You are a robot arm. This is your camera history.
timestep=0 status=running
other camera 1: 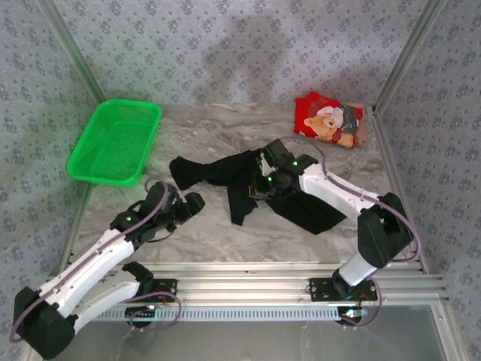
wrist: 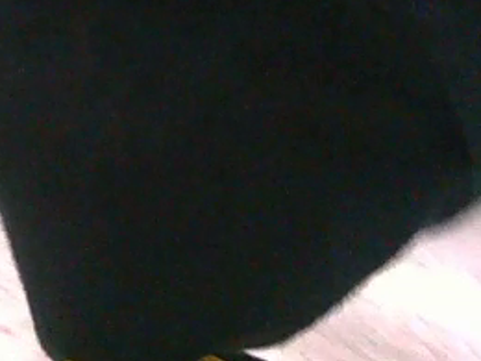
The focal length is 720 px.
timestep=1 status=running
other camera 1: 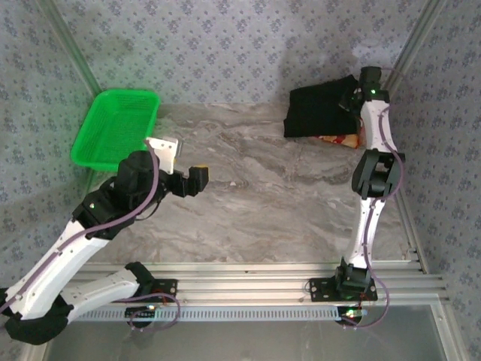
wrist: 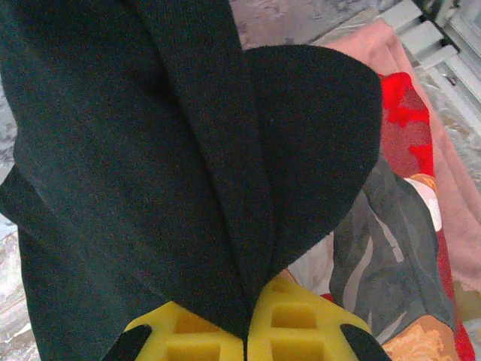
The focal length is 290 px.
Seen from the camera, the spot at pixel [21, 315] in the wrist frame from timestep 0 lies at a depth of 262 millimeters.
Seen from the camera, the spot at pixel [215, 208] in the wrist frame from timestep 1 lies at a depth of 69 millimeters.
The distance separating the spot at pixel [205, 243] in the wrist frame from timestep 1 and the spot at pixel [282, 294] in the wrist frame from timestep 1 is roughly 26 millimeters.
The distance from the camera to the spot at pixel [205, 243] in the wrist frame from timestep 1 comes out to 66 millimeters.
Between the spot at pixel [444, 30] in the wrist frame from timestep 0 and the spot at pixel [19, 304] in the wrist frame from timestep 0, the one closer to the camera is the spot at pixel [444, 30] in the wrist frame from timestep 0.
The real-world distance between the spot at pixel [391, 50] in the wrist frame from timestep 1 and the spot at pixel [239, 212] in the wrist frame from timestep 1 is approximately 240 millimeters.
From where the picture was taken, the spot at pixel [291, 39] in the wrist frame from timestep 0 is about 169 millimeters away.
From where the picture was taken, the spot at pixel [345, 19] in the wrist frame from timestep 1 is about 255 millimeters away.
